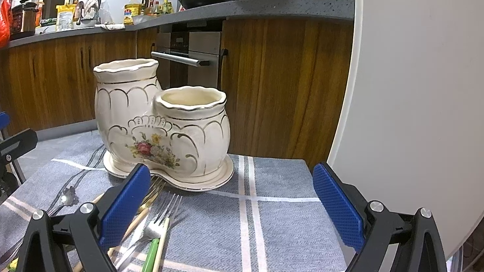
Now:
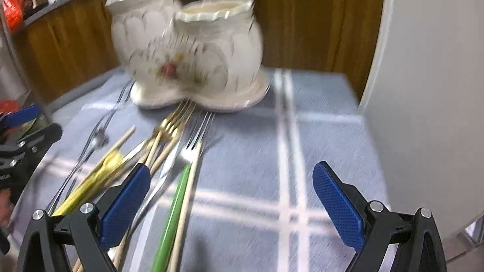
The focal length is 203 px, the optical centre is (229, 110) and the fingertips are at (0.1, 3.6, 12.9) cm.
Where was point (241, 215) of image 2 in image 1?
out of view
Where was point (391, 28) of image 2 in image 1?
[349, 114]
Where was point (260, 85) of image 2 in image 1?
[226, 170]
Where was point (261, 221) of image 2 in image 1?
out of view
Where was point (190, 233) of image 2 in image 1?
out of view
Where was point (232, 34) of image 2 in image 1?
[205, 124]
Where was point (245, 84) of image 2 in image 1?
[212, 169]
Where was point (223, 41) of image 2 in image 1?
[197, 129]
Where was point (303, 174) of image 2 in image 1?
[264, 249]
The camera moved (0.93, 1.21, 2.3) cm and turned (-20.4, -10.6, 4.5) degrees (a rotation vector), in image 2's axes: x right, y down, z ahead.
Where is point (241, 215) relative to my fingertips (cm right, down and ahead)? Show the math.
Same point in image 1: out of view, so can't triangulate
Depth ≈ 14.7 cm
Right of the camera ≈ 0.9 cm
Down from the camera ≈ 8.5 cm
From the fingertips = (right, down, depth) − fingertips = (0.9, 8.5, 14.7) − (0.1, 3.6, 12.9) = (0.8, 4.9, 1.8) cm
Between the fingers? no
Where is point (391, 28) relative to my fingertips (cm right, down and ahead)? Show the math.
Same point in image 1: (349, 114)
Lens distortion: too large to triangulate
Depth ≈ 17.1 cm
Right of the camera ≈ 19.5 cm
Down from the camera ≈ -10.0 cm
From the fingertips = (right, down, depth) − fingertips = (19.5, -10.0, 17.1) − (0.1, 3.6, 12.9) = (19.4, -13.6, 4.2) cm
Between the fingers? no
